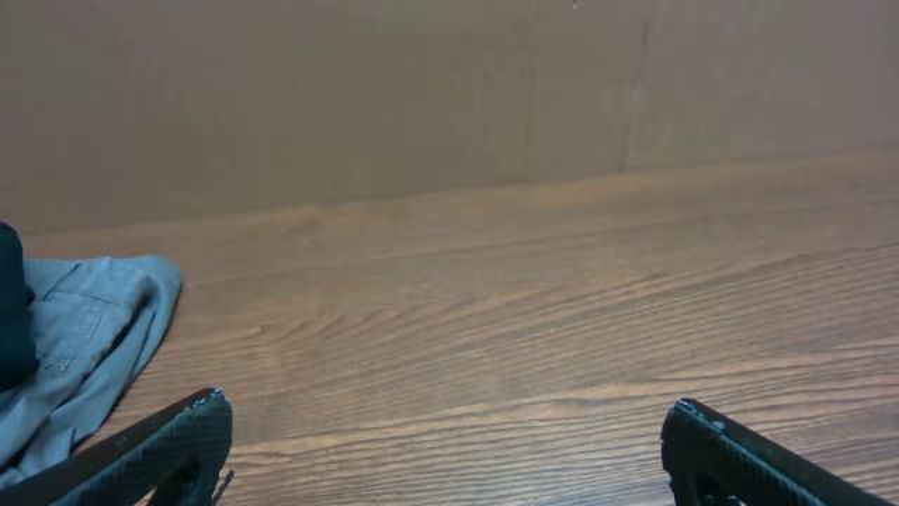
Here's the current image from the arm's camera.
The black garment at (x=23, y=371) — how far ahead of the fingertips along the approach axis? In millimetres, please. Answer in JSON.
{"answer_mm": 137}

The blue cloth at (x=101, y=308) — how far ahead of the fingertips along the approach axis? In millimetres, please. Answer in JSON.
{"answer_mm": 216}

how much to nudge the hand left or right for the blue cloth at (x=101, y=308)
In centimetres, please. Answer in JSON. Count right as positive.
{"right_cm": -26.3}

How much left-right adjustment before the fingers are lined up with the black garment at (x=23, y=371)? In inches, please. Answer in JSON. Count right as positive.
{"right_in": -9.9}

